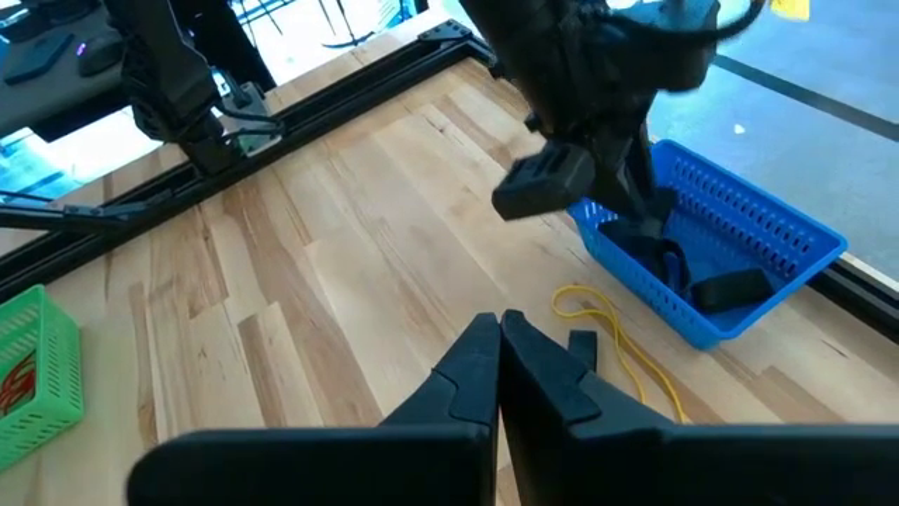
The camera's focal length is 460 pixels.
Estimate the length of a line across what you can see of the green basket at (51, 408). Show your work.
Actual span: about 14.9 cm
Edge pixels: (41, 286), (41, 443)
Span in the image = 443 - 286 = 157 px
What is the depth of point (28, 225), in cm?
49.3
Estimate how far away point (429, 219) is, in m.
0.47
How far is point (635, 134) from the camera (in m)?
0.28
